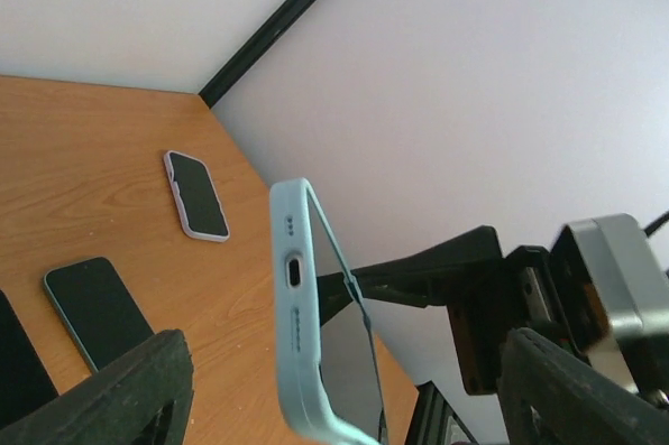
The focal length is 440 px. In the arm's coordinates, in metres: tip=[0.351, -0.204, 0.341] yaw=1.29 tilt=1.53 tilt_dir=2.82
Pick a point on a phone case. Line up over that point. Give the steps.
Phone case: at (310, 416)
Spot straight below the gripper: below the image
Offset right in the image ≈ 0.010 m
Offset up in the image ≈ 0.001 m
Image right, in the arm's axes = (cos(yaw), sin(yaw)) = (cos(1.29), sin(1.29)) = (0.277, 0.961)
Image up, in the arm's axes = (-sin(yaw), cos(yaw)) = (-0.961, 0.277)
Move = offset right × image right + offset up × image up = 0.010 × (0.277, 0.961) + 0.001 × (-0.961, 0.277) = (0.002, 0.010) m
New position = tip + move = (0.351, -0.204) + (0.002, 0.010) = (0.353, -0.194) m
Distance to move = √(0.002² + 0.010²) = 0.010 m
Lined up before the move (within 0.02 m)? 0.010 < 0.02, so yes
